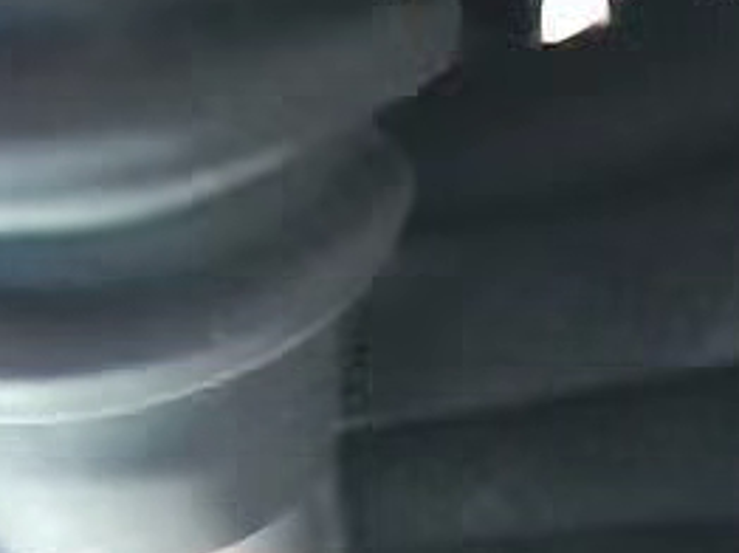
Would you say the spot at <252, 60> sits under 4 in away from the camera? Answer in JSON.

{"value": true}

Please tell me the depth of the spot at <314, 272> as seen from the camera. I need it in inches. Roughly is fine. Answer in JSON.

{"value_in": 2}

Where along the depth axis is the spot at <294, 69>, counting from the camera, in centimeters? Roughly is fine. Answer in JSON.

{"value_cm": 4}

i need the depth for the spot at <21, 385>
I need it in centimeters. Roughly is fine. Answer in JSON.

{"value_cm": 4}

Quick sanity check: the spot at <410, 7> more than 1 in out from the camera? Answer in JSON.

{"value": true}

